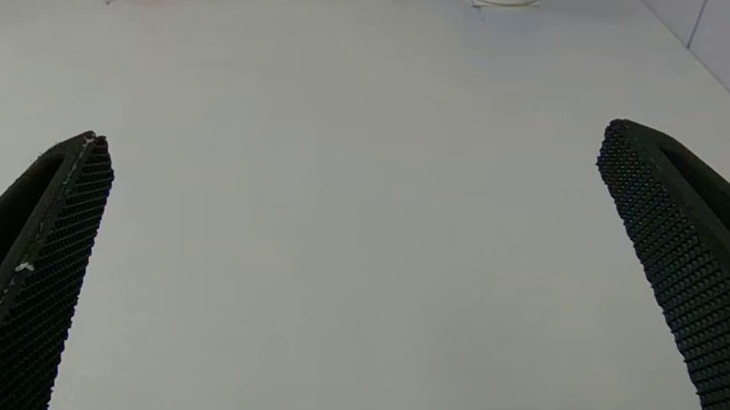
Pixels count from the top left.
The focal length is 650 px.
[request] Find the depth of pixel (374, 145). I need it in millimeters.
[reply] 370 millimeters
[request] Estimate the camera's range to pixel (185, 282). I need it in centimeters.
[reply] 28.8 centimeters
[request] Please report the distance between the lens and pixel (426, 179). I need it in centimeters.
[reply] 34.8 centimeters
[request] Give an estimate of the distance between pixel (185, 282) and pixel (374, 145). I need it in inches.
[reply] 5.4 inches
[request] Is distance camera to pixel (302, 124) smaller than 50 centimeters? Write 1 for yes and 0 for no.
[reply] 1
